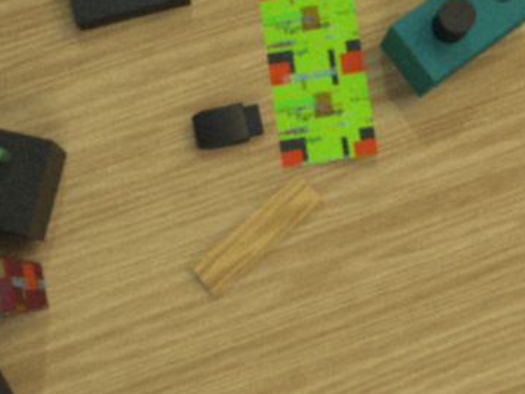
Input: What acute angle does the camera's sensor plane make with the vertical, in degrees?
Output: 83
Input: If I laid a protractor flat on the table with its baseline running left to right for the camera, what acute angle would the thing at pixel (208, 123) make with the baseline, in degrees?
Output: 12
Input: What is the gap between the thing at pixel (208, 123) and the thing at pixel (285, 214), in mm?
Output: 29
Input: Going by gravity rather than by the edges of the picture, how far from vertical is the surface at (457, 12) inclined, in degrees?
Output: 90
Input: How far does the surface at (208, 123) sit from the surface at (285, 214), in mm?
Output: 65
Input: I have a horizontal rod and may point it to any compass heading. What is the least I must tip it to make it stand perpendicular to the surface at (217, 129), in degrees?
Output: 90
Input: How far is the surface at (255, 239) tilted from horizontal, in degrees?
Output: 0
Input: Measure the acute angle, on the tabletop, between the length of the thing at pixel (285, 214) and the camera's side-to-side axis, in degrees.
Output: 40
